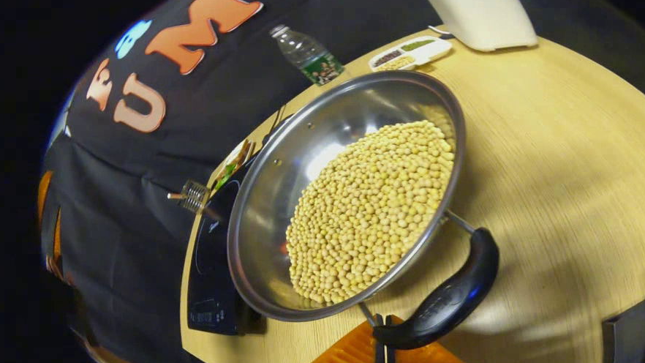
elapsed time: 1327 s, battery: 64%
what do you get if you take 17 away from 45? 45 minus 17 is 28.
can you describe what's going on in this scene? a shiny metal pan full of pale yellow beans sits on a light wooden table, with a black handle facing the camera. around it are a plastic bottle with a green label, a white sectioned dish with bits of food, and a flat black appliance. dark fabric with orange and blue cutout shapes, some of them letters, is in the background.
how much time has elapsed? the elapsed time is 1327 s.
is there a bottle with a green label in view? yes, near the top
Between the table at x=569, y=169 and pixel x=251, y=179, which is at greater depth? pixel x=251, y=179
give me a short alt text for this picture a wide-angle view of a metal pan of dried beans on a wooden tabletop.
